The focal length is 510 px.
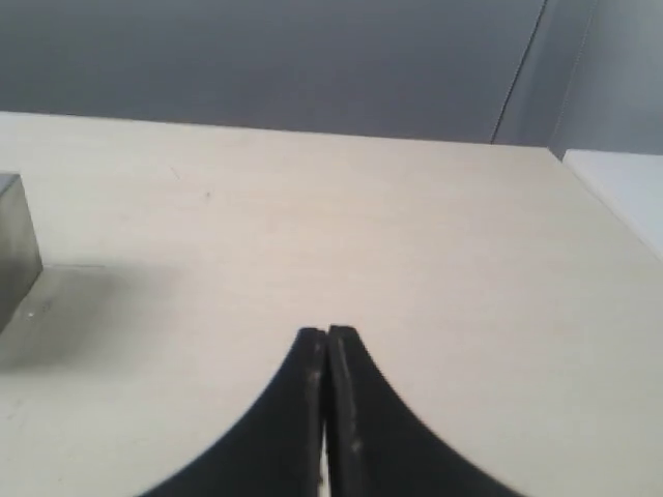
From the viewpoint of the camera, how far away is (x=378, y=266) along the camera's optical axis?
450 millimetres

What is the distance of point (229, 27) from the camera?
0.84 metres

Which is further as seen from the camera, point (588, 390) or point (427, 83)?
point (427, 83)

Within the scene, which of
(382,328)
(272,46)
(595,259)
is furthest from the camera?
(272,46)

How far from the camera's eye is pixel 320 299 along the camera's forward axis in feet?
1.33

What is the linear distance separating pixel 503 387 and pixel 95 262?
1.065 feet

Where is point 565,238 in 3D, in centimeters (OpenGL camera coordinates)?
(23.6, -1.2, -51.7)

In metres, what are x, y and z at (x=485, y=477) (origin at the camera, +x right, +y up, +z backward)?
(0.019, -0.031, -0.064)

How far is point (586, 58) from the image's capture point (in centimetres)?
89.0

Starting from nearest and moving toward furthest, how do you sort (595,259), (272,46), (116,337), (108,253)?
1. (116,337)
2. (108,253)
3. (595,259)
4. (272,46)

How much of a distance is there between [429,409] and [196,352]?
15.9 cm

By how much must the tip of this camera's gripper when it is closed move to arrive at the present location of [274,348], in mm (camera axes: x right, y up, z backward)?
(-39, -53, -239)

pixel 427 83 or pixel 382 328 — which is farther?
pixel 427 83

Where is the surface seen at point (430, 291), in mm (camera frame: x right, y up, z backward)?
(84, -54, -428)

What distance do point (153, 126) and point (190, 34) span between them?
0.892 ft

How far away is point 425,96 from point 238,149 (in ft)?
1.51

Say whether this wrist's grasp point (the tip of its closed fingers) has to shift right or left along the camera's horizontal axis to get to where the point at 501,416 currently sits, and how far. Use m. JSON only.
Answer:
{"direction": "right", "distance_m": 0.111}

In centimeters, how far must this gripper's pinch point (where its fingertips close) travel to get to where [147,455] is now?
21.6

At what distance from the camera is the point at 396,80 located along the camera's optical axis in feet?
3.01

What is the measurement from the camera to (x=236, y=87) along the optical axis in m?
0.89

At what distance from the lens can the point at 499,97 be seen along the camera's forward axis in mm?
958

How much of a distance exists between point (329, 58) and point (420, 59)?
0.16 meters

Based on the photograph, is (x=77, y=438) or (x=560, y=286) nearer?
(x=77, y=438)

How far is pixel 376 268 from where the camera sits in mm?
447

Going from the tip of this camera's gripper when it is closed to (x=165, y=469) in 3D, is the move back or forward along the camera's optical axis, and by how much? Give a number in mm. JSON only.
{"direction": "forward", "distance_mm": 160}

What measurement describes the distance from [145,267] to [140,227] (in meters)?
0.06

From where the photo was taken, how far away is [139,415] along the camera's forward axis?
305 mm
